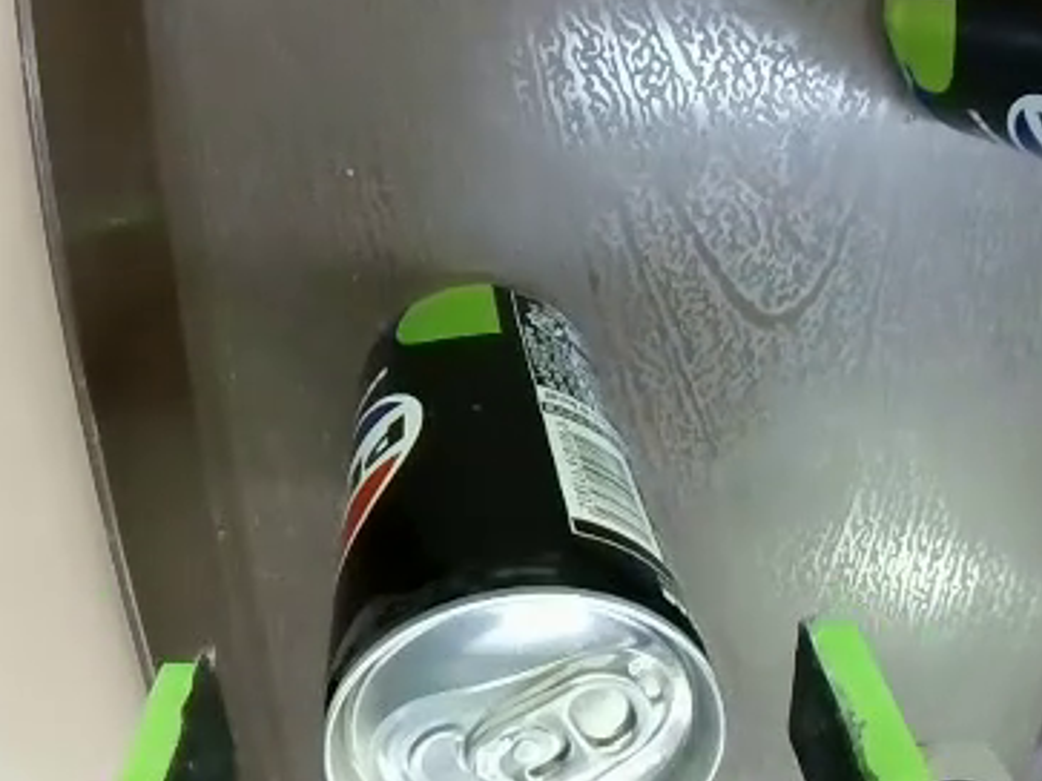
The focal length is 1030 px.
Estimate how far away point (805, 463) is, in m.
0.252
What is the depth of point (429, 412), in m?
0.164
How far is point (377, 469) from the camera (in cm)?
15.7
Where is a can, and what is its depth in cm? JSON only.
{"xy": [526, 727], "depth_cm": 12.7}
